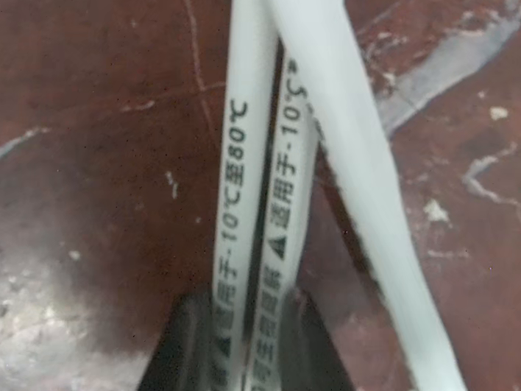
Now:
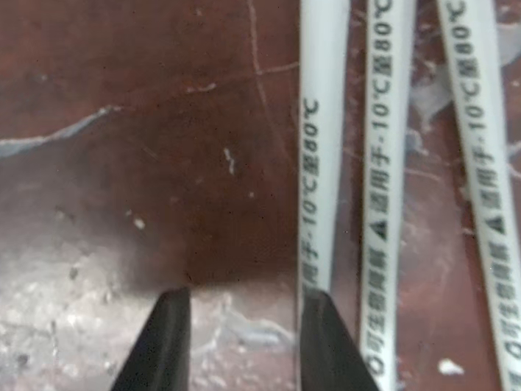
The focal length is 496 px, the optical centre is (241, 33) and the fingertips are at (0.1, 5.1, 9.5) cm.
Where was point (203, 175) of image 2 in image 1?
[144, 201]
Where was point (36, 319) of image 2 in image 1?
out of view
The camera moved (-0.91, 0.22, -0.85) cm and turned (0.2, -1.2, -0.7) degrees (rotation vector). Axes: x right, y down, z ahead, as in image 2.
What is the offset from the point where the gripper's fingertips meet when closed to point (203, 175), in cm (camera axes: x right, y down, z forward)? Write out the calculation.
In image 1: (144, 201)
Lens distortion: small
Without the rotation = (144, 201) rotated by (-0.2, 1.2, 0.7) degrees = (153, 201)
Shift in x = 153 - 203 = -50 px
Pixels from centre = 153 - 241 = -88 px
Depth = (focal length * move right - pixels from centre * move ahead) / shift = (496 * (-0.91) - (-88) * (-0.85)) / (-50) = (-451.36 - 74.8) / (-50) = -526.16 / (-50) = 10.5 cm
Right of the camera: about -0.8 cm
Down from the camera: about 2.8 cm
Offset = (right, down, depth) - fingertips = (-0.8, 2.8, 10.5) - (0.1, 5.1, 9.5) = (-0.9, -2.3, 1.0) cm
Would closing now pinch that exact spot? no
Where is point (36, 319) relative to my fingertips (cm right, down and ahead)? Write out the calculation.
In image 1: out of view, so can't triangulate
Estimated depth: about 10.4 cm
Right of the camera: about -4.3 cm
Down from the camera: about 5.6 cm
Offset = (right, down, depth) - fingertips = (-4.3, 5.6, 10.4) - (0.1, 5.1, 9.5) = (-4.4, 0.5, 0.9) cm
Would closing now pinch that exact spot? maybe
